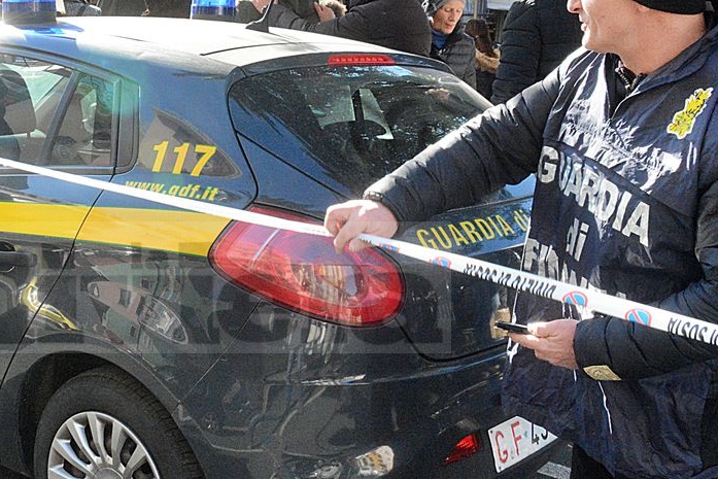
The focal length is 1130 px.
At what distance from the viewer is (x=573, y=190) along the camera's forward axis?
7.98 feet

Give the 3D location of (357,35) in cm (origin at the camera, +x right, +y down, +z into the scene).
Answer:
(-1, -110, 619)

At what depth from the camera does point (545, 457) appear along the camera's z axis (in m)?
3.34

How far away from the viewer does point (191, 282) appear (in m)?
2.83

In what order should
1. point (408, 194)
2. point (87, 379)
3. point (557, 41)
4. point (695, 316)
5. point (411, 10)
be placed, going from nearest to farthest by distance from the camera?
point (695, 316) → point (408, 194) → point (87, 379) → point (557, 41) → point (411, 10)

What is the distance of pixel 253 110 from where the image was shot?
3073mm

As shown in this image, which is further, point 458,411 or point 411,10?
point 411,10

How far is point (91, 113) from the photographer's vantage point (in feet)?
10.6

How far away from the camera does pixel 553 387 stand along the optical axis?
8.23 ft

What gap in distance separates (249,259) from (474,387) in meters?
0.69

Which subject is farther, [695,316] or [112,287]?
[112,287]

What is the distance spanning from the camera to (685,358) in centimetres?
214

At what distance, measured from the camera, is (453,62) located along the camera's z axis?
7405 millimetres

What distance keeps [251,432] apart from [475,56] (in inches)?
210

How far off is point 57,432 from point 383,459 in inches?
39.6

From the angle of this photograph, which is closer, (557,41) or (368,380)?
(368,380)

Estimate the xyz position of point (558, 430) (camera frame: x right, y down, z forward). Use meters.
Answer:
(0.43, 0.41, 2.51)

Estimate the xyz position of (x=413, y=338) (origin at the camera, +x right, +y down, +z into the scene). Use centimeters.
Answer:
(13, 25, 285)

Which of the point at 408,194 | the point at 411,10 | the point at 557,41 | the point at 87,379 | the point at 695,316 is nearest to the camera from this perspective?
the point at 695,316

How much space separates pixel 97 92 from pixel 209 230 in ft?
2.23

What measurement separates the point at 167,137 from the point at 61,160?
405mm

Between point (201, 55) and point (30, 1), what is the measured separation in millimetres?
1007

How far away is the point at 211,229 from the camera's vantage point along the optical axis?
284cm
